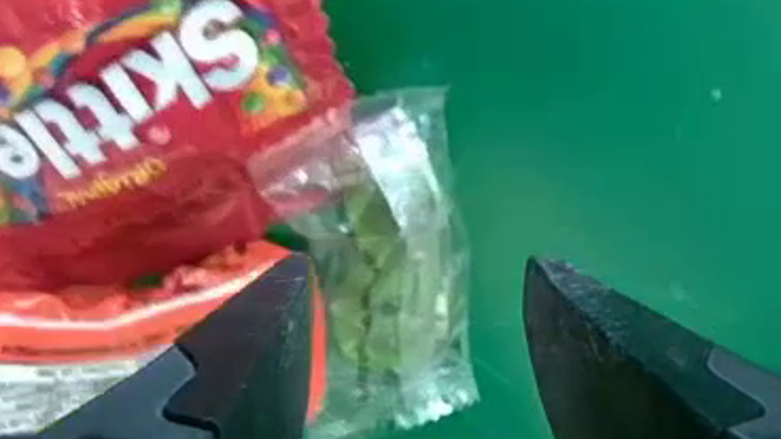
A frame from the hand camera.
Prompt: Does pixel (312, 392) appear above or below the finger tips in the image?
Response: Below

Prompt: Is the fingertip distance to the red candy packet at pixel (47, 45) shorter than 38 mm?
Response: No

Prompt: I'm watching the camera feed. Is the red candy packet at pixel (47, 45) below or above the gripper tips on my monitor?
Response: Above

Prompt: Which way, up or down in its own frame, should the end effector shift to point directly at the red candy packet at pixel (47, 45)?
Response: Up

